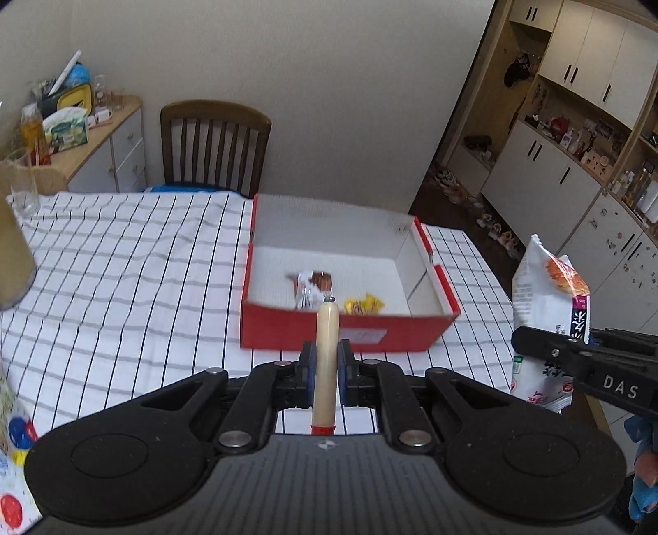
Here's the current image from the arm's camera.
**Question:** How far is the pale sausage stick seen at column 325, row 350 from where the picture was taken in mm?
**Answer:** approx. 141 mm

**Question:** Under 690 mm from the camera, the wooden chair seen at column 214, row 144? (yes/no)
**Answer:** no

**Question:** Depth of the point at column 313, row 160 from the viewer in mm?
**Answer:** approx. 1221 mm

**Question:** I'm wondering how far the open red box seen at column 349, row 329 is from the point at column 503, row 322. I need it in mm.
**Answer:** approx. 372 mm

**Question:** distance from camera to the open red box seen at column 349, row 329 in mm?
**Answer:** approx. 356 mm

**Question:** Does the point at column 360, row 66 fall at a range of less than 1400 mm from the camera? (yes/no)
**Answer:** yes

